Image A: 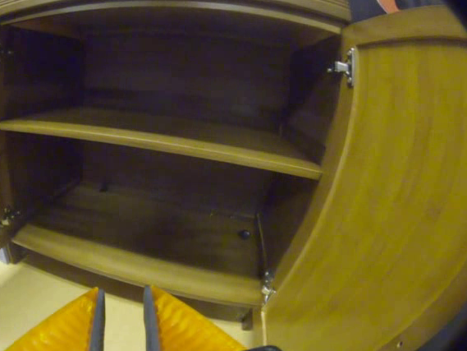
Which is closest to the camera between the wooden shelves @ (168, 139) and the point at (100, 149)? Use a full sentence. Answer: The nearer to the camera, of the wooden shelves @ (168, 139) and the point at (100, 149), is the wooden shelves @ (168, 139).
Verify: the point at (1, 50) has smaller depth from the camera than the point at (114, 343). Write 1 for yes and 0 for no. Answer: 1
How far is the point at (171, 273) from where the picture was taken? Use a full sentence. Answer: The distance between the lens and the point at (171, 273) is 500 mm.
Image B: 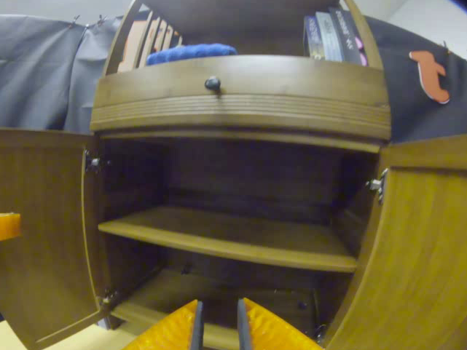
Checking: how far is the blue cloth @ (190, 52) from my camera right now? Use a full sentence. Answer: From where the picture was taken, the blue cloth @ (190, 52) is about 399 mm away.
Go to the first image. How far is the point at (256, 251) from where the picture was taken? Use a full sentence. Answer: The scene depth at the point at (256, 251) is 654 mm.
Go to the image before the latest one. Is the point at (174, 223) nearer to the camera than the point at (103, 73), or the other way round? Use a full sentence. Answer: Depth-wise, of the point at (103, 73) and the point at (174, 223), the nearer is the point at (103, 73).
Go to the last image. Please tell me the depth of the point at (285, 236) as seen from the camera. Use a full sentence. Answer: From the lens, the point at (285, 236) is about 468 mm away.
